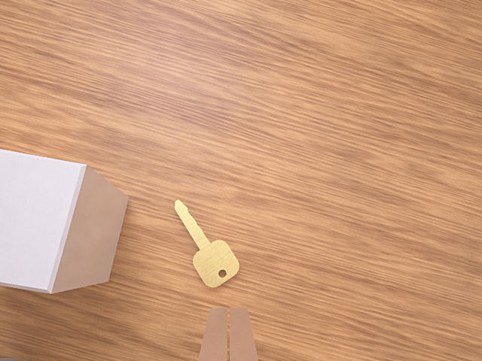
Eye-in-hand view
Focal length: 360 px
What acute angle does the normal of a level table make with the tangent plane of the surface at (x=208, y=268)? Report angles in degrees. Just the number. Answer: 90
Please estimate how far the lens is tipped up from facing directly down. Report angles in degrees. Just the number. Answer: 13
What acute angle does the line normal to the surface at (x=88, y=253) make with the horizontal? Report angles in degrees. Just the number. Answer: 0
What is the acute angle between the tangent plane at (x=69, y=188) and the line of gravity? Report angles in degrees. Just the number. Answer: 90
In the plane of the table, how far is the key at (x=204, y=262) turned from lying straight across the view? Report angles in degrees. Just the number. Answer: 57
